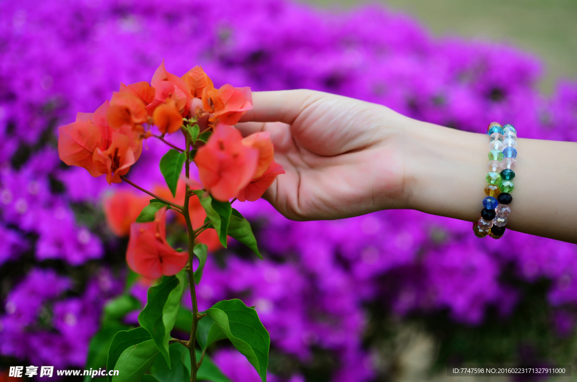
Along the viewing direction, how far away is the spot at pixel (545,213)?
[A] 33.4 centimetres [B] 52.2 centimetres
[A]
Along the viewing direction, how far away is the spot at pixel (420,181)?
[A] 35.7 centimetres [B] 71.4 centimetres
[A]
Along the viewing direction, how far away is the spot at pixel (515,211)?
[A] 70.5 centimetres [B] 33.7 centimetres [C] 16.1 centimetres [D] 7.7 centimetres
[B]
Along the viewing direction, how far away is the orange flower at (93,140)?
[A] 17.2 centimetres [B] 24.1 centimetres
[B]
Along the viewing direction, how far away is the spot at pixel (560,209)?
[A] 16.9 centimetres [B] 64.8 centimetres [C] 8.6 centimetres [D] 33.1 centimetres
[D]
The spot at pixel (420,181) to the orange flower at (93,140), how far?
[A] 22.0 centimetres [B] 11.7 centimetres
[A]
